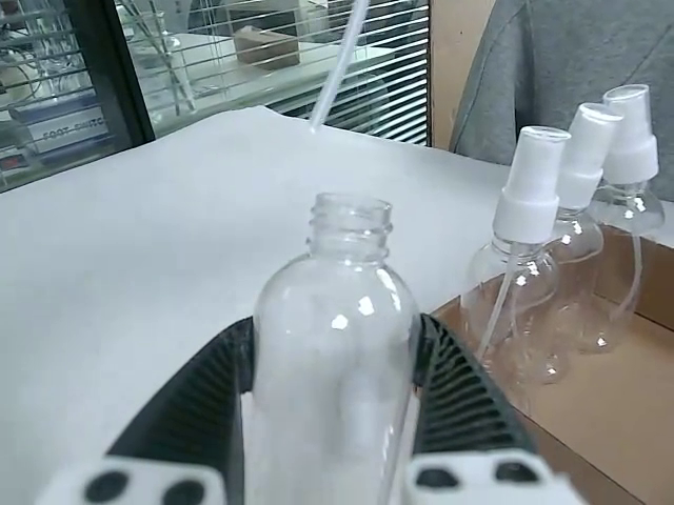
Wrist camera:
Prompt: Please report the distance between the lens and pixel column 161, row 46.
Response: Approx. 75.8cm.

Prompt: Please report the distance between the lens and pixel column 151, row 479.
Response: Approx. 7.0cm.

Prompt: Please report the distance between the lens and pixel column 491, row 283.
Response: Approx. 20.3cm.

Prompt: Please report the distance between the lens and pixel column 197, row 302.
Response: Approx. 35.0cm.

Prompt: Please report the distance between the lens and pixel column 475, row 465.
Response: Approx. 7.5cm.

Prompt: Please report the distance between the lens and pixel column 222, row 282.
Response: Approx. 36.9cm.

